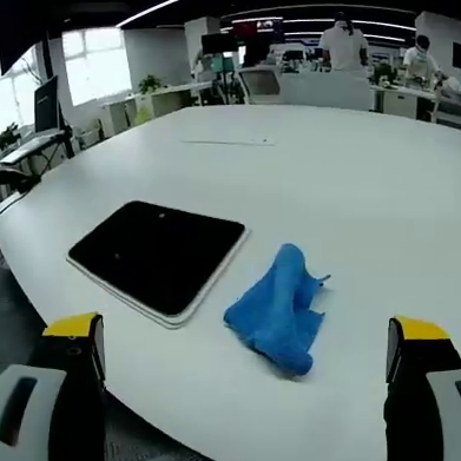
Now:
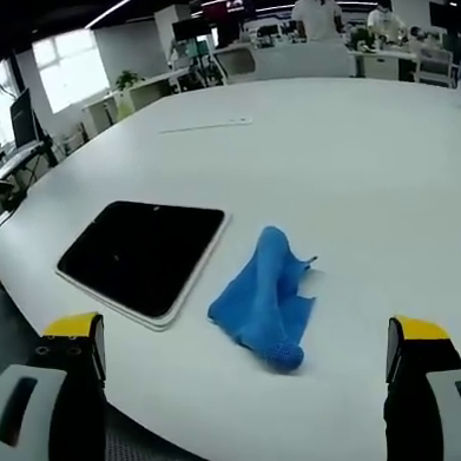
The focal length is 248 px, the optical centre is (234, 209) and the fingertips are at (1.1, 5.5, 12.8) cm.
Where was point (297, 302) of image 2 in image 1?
[309, 315]
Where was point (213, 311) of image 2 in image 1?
[229, 316]
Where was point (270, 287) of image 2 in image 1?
[286, 298]
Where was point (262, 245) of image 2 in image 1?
[280, 260]
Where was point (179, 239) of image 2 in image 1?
[198, 246]
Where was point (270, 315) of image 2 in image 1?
[284, 323]
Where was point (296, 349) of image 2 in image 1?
[306, 356]
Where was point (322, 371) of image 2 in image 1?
[328, 380]
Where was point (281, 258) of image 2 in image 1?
[298, 273]
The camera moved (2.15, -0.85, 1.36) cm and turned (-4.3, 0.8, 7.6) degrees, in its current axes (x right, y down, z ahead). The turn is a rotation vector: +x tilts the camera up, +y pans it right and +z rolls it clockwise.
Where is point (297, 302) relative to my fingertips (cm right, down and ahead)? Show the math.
Same point in image 1: (309, 315)
Lens distortion: too large to triangulate
Depth by eye ≈ 19.0 cm
Right of the camera ≈ 5.2 cm
Down from the camera ≈ 7.7 cm
From the fingertips = (right, down, depth) - fingertips = (5.2, 7.7, 19.0) - (1.1, 5.5, 12.8) = (4.1, 2.2, 6.2) cm
Between the fingers? no
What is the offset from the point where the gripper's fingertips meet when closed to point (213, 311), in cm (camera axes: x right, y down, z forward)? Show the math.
Same point in image 1: (229, 316)
Lens distortion: too large to triangulate
Depth by eye ≈ 19.4 cm
Right of the camera ≈ -1.7 cm
Down from the camera ≈ 8.6 cm
From the fingertips = (right, down, depth) - fingertips = (-1.7, 8.6, 19.4) - (1.1, 5.5, 12.8) = (-2.8, 3.1, 6.6) cm
Between the fingers? no
